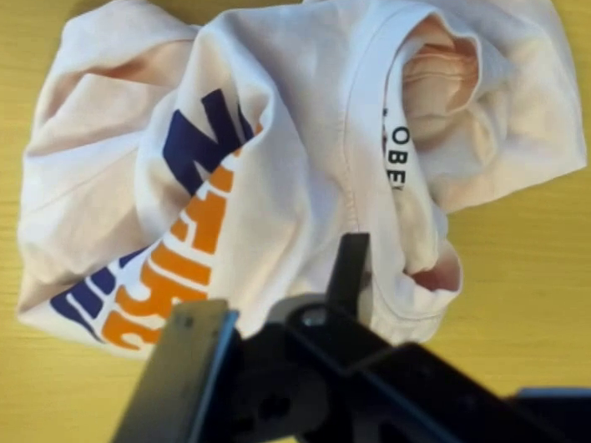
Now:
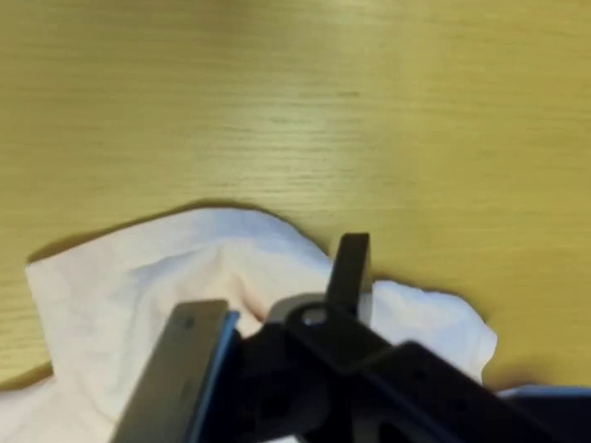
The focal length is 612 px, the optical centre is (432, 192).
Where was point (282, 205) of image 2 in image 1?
hidden
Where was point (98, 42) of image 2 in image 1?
hidden
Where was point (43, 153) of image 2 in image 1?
hidden
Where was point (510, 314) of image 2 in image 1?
hidden
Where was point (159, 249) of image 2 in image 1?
hidden
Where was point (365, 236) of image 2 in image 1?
on the gripper
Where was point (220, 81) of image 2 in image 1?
hidden
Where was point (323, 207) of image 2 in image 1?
hidden
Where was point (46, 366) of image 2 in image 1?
out of view
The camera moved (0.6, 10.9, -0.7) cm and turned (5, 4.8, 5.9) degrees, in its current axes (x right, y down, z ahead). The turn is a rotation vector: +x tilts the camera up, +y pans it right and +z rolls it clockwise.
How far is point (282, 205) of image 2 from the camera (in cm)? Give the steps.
Same point in image 1: hidden, so can't triangulate
Depth: about 33.6 cm
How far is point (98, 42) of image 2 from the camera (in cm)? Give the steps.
Same point in image 1: hidden, so can't triangulate
Depth: about 28.5 cm
